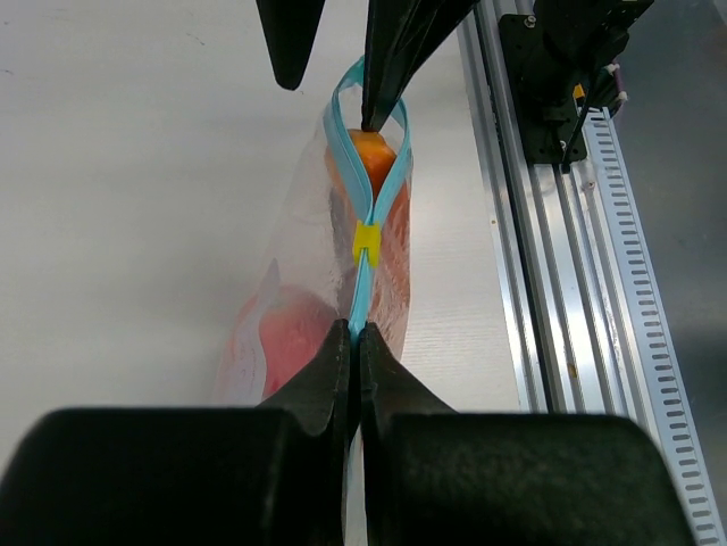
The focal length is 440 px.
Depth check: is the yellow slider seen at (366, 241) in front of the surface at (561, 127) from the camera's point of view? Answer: Yep.
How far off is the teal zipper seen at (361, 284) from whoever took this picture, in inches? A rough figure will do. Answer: Maybe 6 inches.
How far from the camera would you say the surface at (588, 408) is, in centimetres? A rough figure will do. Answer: The camera is 41 centimetres from the surface at (588, 408).
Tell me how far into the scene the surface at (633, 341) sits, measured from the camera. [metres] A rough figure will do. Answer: I'd say 0.44 metres.
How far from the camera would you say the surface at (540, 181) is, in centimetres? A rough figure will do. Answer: I'd say 48 centimetres.
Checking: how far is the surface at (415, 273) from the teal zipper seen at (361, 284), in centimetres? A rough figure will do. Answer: Looks like 29 centimetres.
